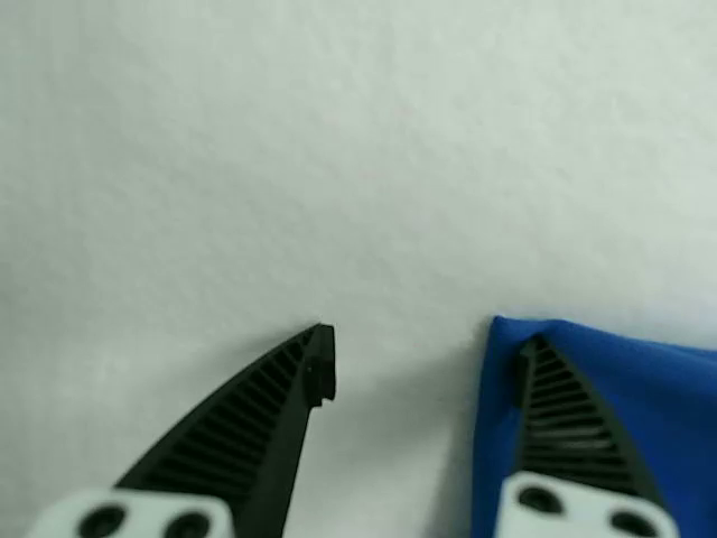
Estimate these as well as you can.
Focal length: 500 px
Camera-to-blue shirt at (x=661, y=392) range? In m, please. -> 0.126
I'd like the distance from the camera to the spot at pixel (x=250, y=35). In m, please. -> 0.122
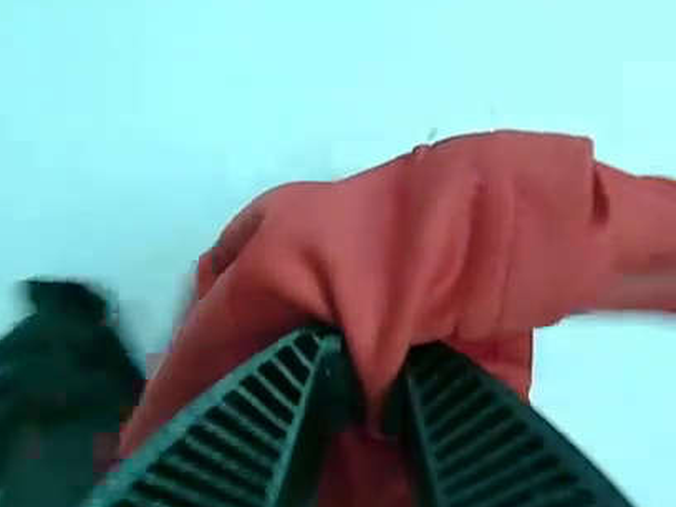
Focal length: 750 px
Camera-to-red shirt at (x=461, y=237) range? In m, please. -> 0.125
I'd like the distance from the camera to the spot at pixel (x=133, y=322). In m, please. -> 0.398
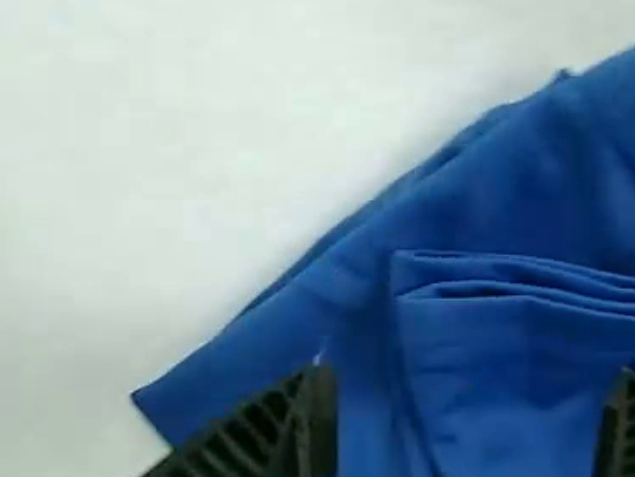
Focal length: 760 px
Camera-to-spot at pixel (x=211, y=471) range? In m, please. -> 0.103
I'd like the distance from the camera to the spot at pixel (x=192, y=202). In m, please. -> 0.241
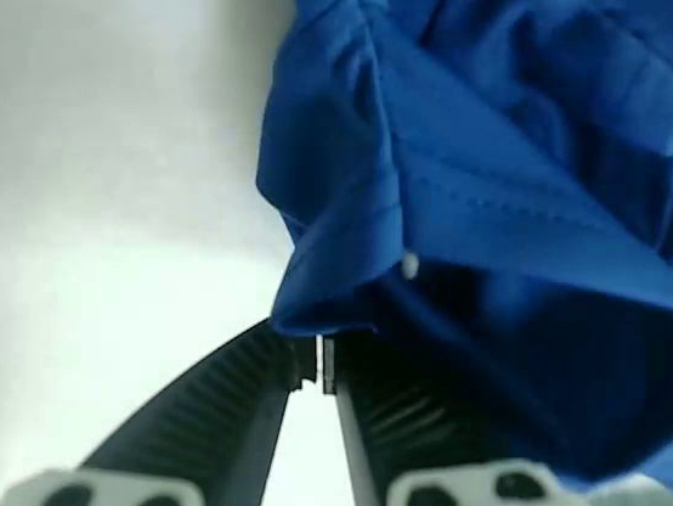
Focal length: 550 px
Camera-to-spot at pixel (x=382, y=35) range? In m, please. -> 0.106
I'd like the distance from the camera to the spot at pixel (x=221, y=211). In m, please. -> 0.136
